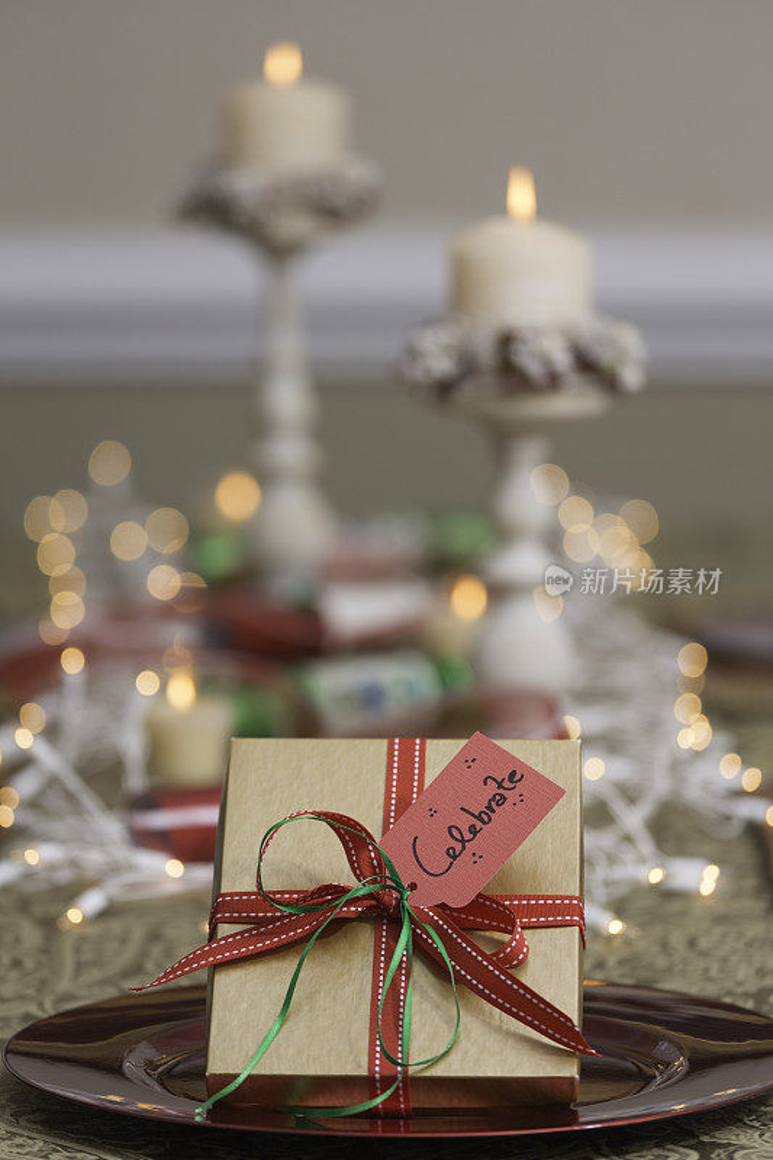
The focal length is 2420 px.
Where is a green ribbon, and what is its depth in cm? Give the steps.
Pixel: (390, 973)
Edge pixels: (321, 1118), (376, 843)
Apparent size = √((376 − 321)² + (1118 − 843)²) = 280 px
Real size ≈ 10.7 cm
Distance from the camera = focal length × real size ÷ apparent size = 2420 × 10.7 ÷ 280 = 92.5 cm
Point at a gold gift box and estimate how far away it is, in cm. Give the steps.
Pixel: (347, 953)
Edge pixels: (228, 773), (535, 1101)
Apparent size = √((535 − 228)² + (1101 − 773)²) = 449 px
Real size ≈ 17.2 cm
Distance from the camera = focal length × real size ÷ apparent size = 2420 × 17.2 ÷ 449 = 92.7 cm
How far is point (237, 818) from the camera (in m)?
0.96
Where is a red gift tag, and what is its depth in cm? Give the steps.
Pixel: (469, 822)
Edge pixels: (409, 883), (525, 763)
Apparent size = √((525 − 409)² + (883 − 763)²) = 167 px
Real size ≈ 6.5 cm
Distance from the camera = focal length × real size ÷ apparent size = 2420 × 6.5 ÷ 167 = 94.2 cm
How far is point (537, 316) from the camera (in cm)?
150.3
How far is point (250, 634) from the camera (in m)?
1.93
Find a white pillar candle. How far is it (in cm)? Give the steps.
Pixel: (519, 267)
Edge pixels: (451, 251), (589, 284)
Apparent size = √((589 − 451)² + (284 − 251)²) = 142 px
Real size ≈ 8.8 cm
Distance from the camera = focal length × real size ÷ apparent size = 2420 × 8.8 ÷ 142 = 150.0 cm
